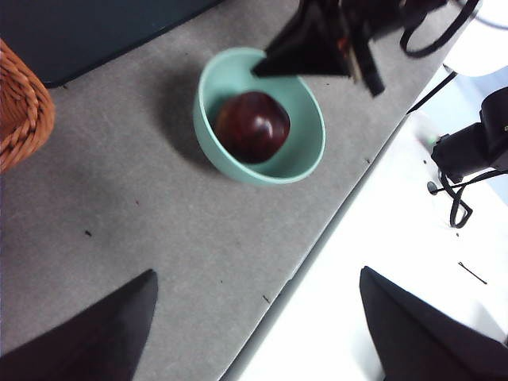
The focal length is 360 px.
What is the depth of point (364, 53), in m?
0.28
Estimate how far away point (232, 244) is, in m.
0.33
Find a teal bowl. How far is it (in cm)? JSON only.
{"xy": [226, 77], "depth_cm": 32.0}
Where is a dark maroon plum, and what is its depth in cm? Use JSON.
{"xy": [252, 125], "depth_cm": 29.8}
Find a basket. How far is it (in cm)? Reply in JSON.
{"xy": [27, 107], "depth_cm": 22.2}
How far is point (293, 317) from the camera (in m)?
0.33
